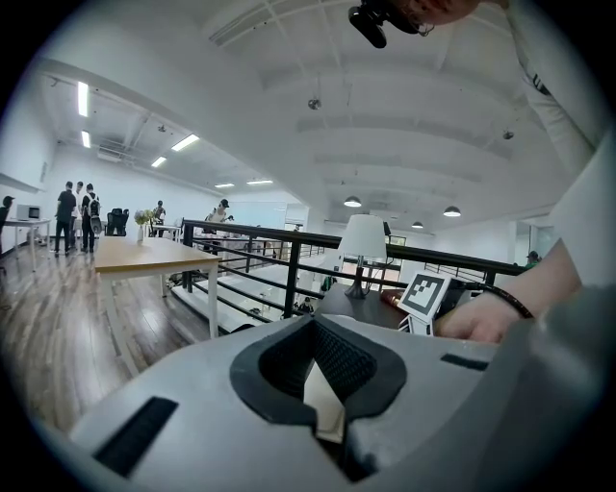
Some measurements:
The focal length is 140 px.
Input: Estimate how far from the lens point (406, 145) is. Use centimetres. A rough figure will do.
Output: ~293 centimetres
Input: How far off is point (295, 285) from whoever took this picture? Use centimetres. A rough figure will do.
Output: ~104 centimetres
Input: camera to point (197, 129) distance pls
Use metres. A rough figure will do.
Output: ~1.34 metres
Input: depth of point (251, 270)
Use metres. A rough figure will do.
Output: ~2.92 metres
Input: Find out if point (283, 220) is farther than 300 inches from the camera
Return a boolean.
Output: False
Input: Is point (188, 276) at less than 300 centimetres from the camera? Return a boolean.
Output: True
